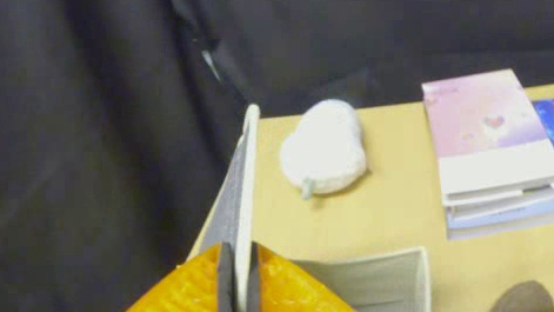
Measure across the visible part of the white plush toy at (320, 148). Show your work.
Physical span ~ 13.4 cm
Endpoints: (279, 158), (363, 138)
Span in the image = sqrt((363 - 279)**2 + (158 - 138)**2) = 86 px
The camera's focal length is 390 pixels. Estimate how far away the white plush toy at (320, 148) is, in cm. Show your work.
Distance = focal length * physical span / span in the image = 390 * 13.4 / 86 = 60.8 cm
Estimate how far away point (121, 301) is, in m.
0.585
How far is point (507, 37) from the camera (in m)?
0.693
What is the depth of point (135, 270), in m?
0.630
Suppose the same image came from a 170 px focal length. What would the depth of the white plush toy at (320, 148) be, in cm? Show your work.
Distance = focal length * physical span / span in the image = 170 * 13.4 / 86 = 26.5 cm
